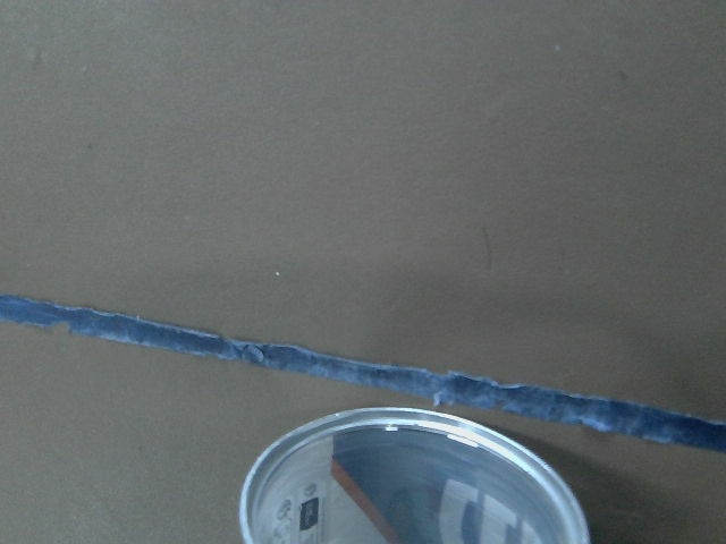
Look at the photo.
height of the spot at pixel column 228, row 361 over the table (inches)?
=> Approx. 0.0 inches
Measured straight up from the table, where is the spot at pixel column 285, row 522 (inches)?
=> Approx. 0.8 inches
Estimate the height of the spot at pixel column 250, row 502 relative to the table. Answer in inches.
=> Approx. 1.0 inches
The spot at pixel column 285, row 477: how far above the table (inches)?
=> Approx. 0.7 inches
